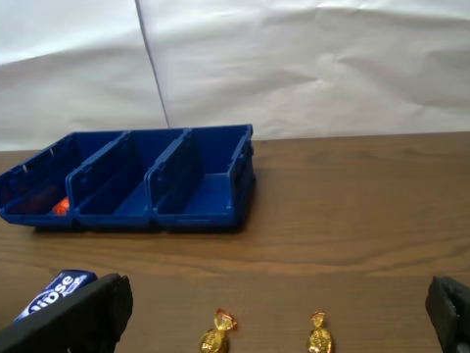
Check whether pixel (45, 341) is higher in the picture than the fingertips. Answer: no
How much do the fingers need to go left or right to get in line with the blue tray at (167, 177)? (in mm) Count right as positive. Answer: -147
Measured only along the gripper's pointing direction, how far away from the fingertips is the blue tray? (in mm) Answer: 273
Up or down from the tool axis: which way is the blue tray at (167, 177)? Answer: down
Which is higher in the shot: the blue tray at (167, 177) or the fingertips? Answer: the blue tray at (167, 177)
